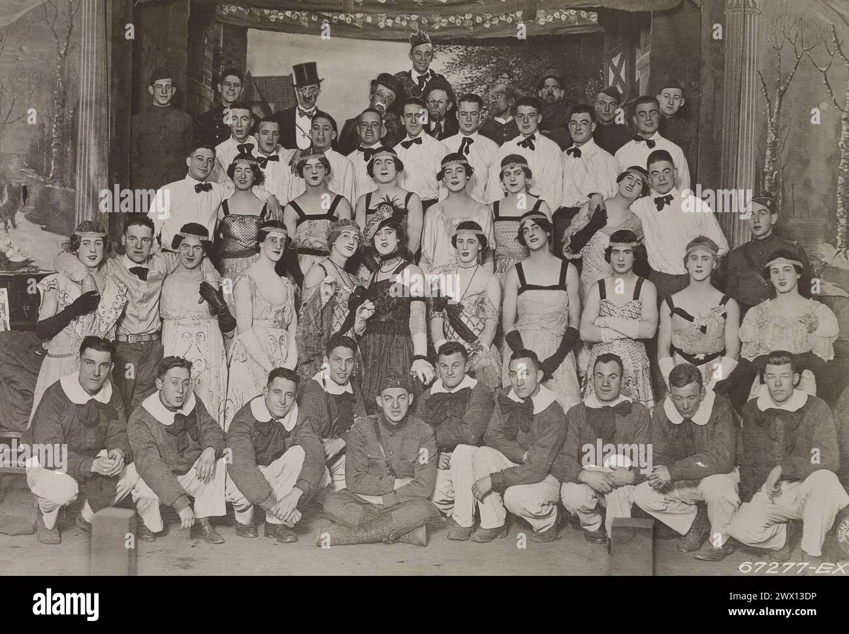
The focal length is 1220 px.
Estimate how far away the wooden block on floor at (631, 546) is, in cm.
825.0
